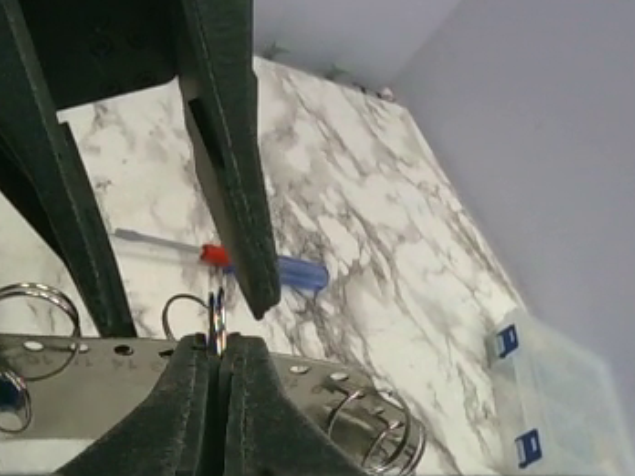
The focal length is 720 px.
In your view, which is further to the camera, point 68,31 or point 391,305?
point 391,305

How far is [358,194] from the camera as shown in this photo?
29.90 inches

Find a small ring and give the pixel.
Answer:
(214, 310)

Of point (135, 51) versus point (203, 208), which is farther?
point (203, 208)

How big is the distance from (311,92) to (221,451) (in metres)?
0.79

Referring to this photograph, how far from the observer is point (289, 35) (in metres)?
0.90

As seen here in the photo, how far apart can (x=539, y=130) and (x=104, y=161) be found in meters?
0.52

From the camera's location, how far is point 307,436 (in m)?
0.09

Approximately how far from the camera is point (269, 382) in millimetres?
111

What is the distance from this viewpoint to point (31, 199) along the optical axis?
0.559 feet

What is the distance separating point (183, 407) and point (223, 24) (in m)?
0.08

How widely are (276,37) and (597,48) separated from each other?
36.7cm

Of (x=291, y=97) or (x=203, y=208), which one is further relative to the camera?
(x=291, y=97)

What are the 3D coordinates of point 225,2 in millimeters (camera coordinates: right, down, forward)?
(-19, -48, 146)

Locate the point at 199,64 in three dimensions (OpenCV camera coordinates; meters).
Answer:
(-0.024, -0.035, 0.146)

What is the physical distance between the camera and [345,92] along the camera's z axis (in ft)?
2.97

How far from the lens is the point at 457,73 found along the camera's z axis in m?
0.95

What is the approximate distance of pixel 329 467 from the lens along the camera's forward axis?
78 mm
